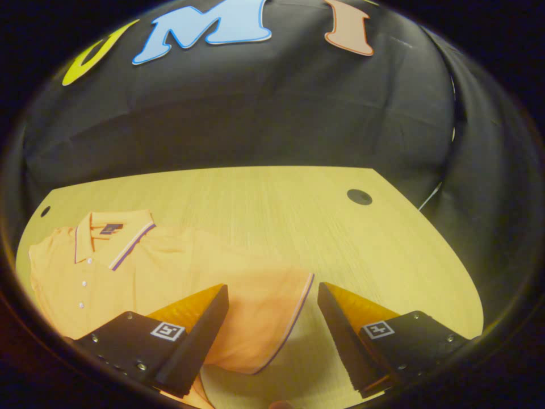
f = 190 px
Work out how far the surface at (297, 284) is from the camera's viewpoint.
~16.9 cm
How far from the camera would you say the surface at (390, 172) is?
~44.7 cm
So how far away from us is the surface at (387, 203) in this picture?
~29.8 cm
what depth is the surface at (179, 183) at
~31.8 cm
For the log: distance between the surface at (317, 119) and the surface at (281, 211)?
~26.1 cm
Which has more distance from the camera: the surface at (212, 206) or the surface at (317, 119)?
the surface at (317, 119)
Please tell me the depth of the surface at (281, 211) as seen from the camera.
~26.6 cm
